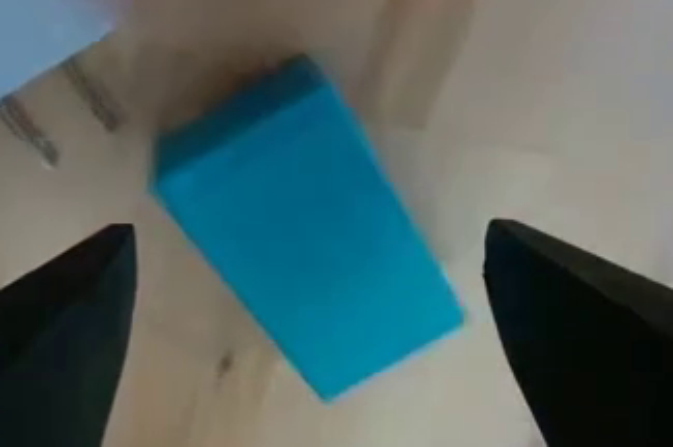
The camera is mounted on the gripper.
What distance is the small blue rectangular block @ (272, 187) from the camera at? No need to be exact.

11 centimetres

Q: lateral offset of the small blue rectangular block from the end effector's fingertips. No need to be exact.

Left by 1 centimetre

